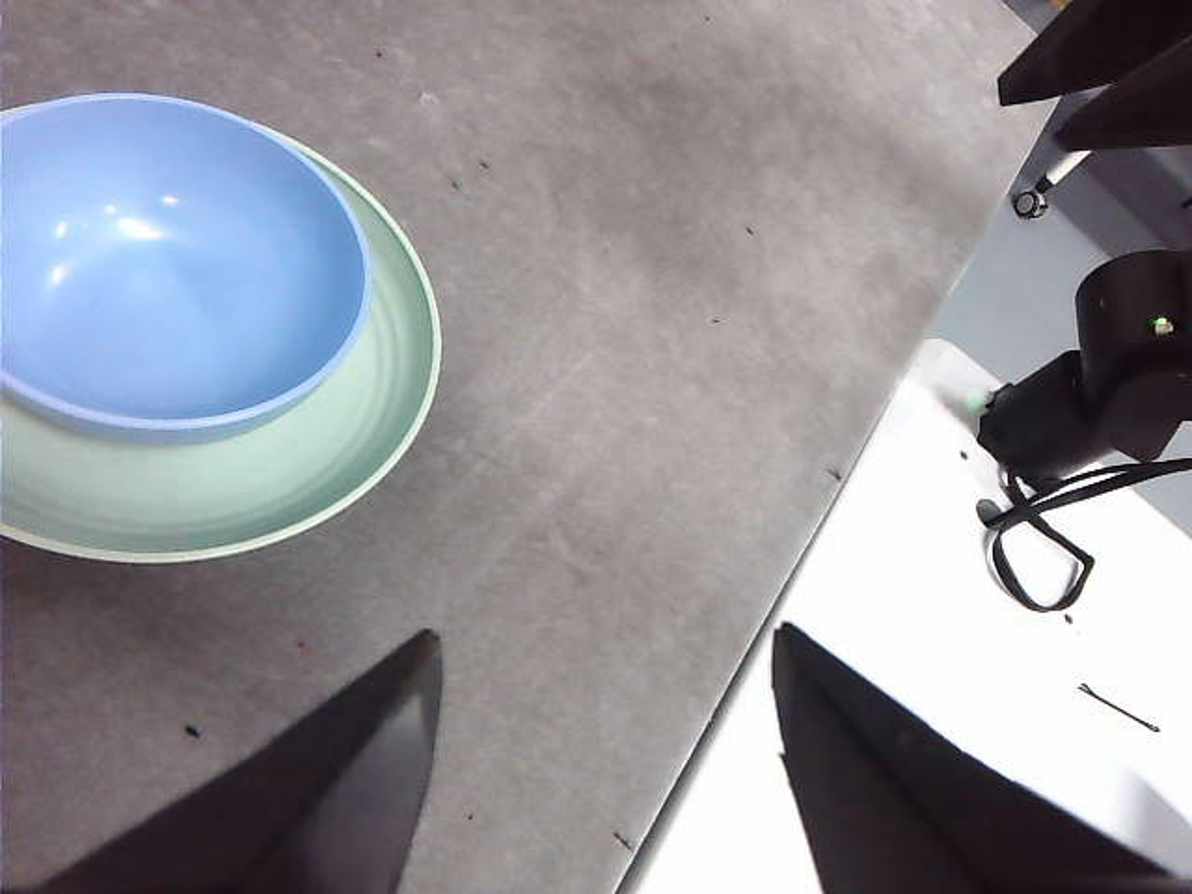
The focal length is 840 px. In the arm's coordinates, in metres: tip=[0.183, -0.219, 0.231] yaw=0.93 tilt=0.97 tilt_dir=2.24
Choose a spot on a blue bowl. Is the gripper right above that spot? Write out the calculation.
Blue bowl: at (183, 261)
Where the gripper would land: (399, 844)
Error right in the picture ≈ -0.110 m
Error up in the picture ≈ 0.180 m
Picture right, in the arm's axes = (cos(yaw), sin(yaw)) = (cos(0.93), sin(0.93)) = (0.598, 0.802)
Picture up, in the arm's axes = (-sin(yaw), cos(yaw)) = (-0.802, 0.598)
Move = error right × picture right + error up × picture up = -0.110 × (0.598, 0.802) + 0.180 × (-0.802, 0.598) = (-0.210, 0.019) m
Target = tip + move = (0.183, -0.219) + (-0.210, 0.019) = (-0.027, -0.200) m
Distance to move = √((-0.210)² + 0.019²) = 0.211 m
Lined up (within 0.02 m)? 0.211 ≥ 0.02, so no
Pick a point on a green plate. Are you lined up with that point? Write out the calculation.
Green plate: at (94, 498)
Where the gripper would land: (399, 844)
Error right in the picture ≈ -0.112 m
Error up in the picture ≈ 0.085 m
Picture right, in the arm's axes = (cos(yaw), sin(yaw)) = (cos(0.93), sin(0.93)) = (0.598, 0.802)
Picture up, in the arm's axes = (-sin(yaw), cos(yaw)) = (-0.802, 0.598)
Move = error right × picture right + error up × picture up = -0.112 × (0.598, 0.802) + 0.085 × (-0.802, 0.598) = (-0.135, -0.039) m
Target = tip + move = (0.183, -0.219) + (-0.135, -0.039) = (0.048, -0.258) m
Distance to move = √((-0.135)² + (-0.039)²) = 0.141 m
Lined up (within 0.02 m)? 0.141 ≥ 0.02, so no
